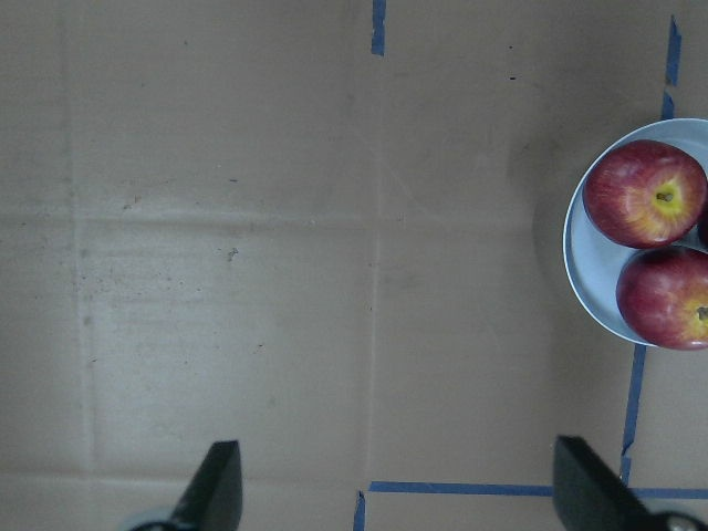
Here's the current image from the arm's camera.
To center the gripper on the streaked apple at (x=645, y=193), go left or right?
right

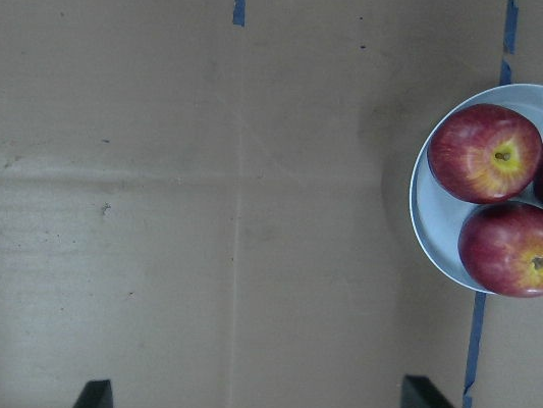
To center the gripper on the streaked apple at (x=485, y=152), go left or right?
right

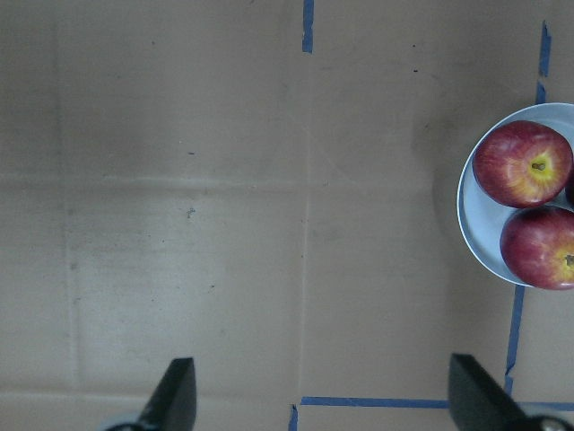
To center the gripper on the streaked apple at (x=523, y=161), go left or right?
right

